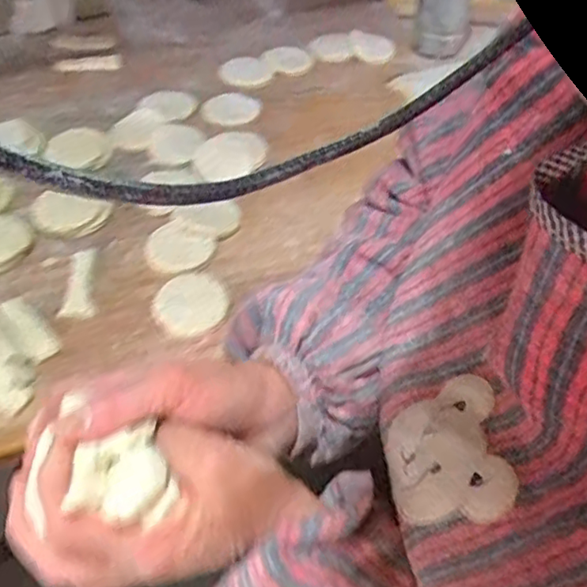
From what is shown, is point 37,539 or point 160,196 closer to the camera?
point 160,196

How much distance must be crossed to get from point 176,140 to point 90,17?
0.500m

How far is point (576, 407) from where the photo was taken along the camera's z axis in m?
0.222

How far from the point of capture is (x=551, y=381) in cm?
22.7

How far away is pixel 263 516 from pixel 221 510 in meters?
0.022

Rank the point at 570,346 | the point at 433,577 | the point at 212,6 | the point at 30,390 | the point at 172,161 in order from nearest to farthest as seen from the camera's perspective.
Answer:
the point at 570,346, the point at 433,577, the point at 30,390, the point at 172,161, the point at 212,6

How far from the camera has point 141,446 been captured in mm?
284

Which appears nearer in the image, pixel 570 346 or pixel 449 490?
pixel 570 346

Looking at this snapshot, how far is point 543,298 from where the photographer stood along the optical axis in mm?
214

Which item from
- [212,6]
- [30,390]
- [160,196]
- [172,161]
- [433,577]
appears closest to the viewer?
[160,196]

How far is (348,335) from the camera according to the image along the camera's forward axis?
0.334 meters

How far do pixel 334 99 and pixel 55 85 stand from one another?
44.1 cm

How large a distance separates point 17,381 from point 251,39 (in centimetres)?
60.9

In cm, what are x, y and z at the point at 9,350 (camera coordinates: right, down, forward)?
(-27.3, 5.4, 58.5)

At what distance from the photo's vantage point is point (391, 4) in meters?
1.031

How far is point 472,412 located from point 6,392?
44.6 cm

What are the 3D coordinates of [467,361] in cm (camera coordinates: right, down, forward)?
(8.8, 3.4, 31.0)

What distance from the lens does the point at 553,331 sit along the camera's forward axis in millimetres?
213

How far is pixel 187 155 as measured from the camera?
30.66 inches

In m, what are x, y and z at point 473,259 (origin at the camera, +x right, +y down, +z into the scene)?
(0.089, -0.017, 0.302)

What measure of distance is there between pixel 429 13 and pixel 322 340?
0.734m

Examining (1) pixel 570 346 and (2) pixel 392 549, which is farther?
(2) pixel 392 549

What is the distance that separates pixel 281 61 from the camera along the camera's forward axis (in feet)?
2.989
